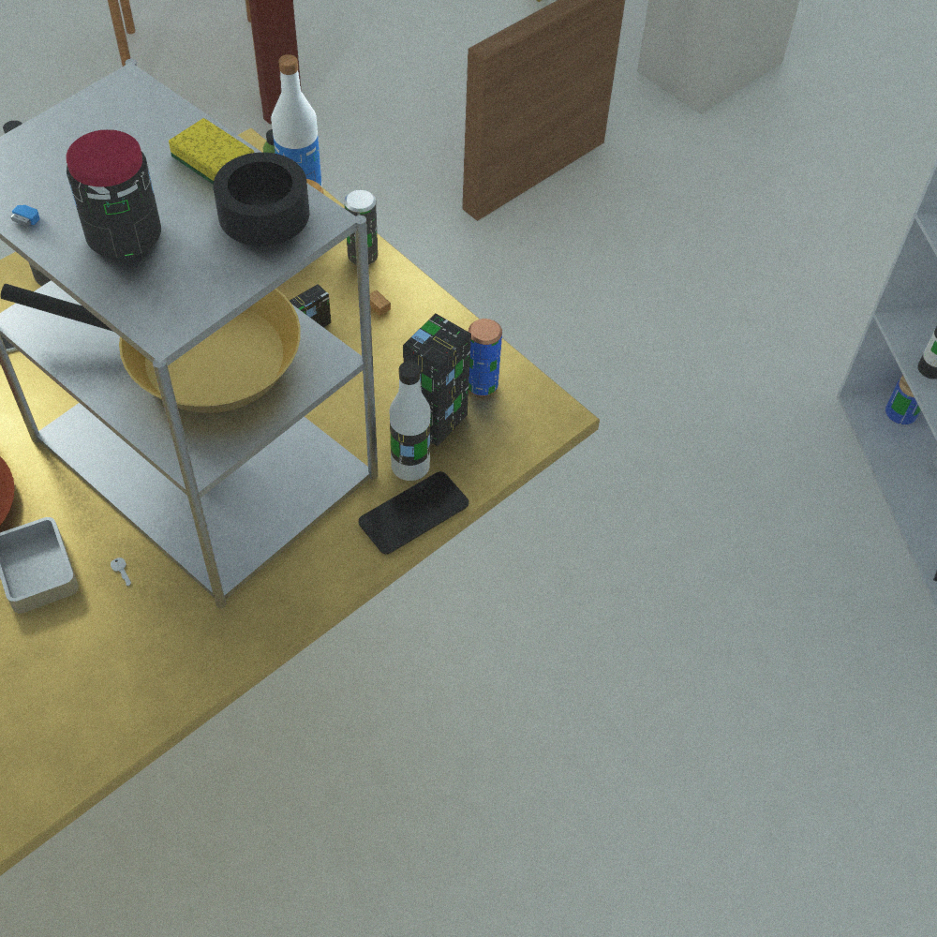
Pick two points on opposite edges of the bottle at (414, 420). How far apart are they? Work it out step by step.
Real span ≈ 5.7 cm
Opposite edges: (390, 420), (429, 420)
Apparent span = 429 - 390 = 39 px
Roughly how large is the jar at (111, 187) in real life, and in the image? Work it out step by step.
Real span ≈ 14.3 cm
Opposite edges: (97, 130), (129, 256)
Apparent span = √((129 - 97)² + (256 - 130)²) = 130 px
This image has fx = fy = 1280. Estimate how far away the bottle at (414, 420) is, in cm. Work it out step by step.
Distance from the camera = focal length · real span / apparent span = 1280 · 5.7 / 39 = 187.1 cm
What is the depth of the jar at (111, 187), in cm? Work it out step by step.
Distance from the camera = focal length · real span / apparent span = 1280 · 14.3 / 130 = 140.8 cm
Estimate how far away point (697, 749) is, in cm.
269.2
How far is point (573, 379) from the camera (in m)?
3.266
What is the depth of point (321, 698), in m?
2.733
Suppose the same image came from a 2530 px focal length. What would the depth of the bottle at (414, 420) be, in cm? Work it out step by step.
Distance from the camera = focal length · real span / apparent span = 2530 · 5.7 / 39 = 369.8 cm
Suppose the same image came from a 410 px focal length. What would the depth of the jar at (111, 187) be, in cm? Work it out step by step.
Distance from the camera = focal length · real span / apparent span = 410 · 14.3 / 130 = 45.1 cm
